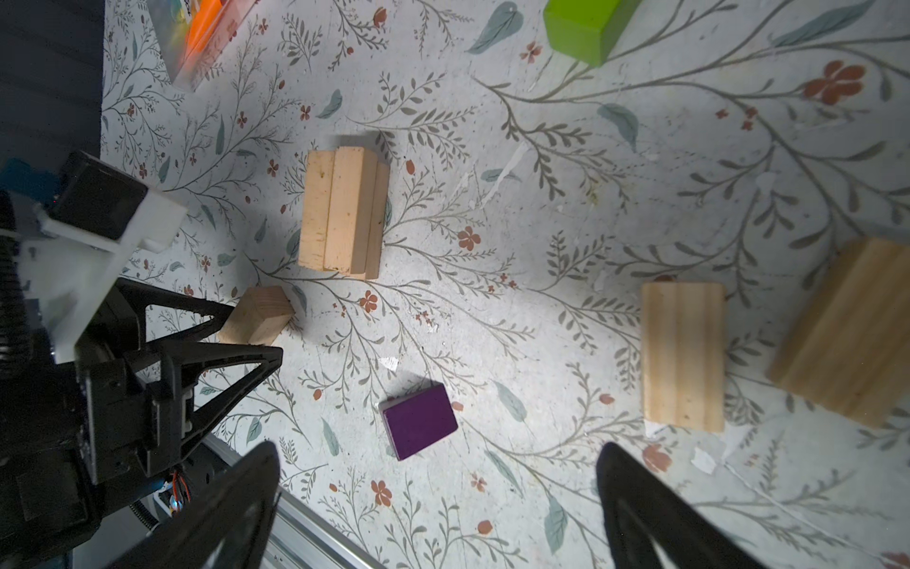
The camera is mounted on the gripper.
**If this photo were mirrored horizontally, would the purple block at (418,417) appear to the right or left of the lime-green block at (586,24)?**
Right

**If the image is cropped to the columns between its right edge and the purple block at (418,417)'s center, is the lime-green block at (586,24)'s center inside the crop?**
Yes

